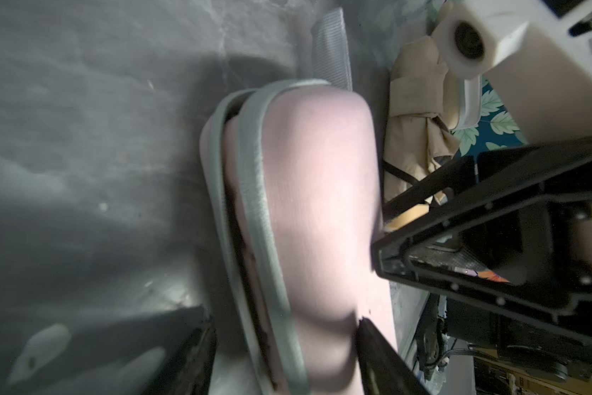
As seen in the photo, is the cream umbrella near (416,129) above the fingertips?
Yes
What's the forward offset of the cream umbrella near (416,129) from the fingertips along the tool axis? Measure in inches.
Approx. 5.9 inches
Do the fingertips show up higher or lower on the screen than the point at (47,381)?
Higher
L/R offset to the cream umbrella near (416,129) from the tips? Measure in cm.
Right 11.2 centimeters
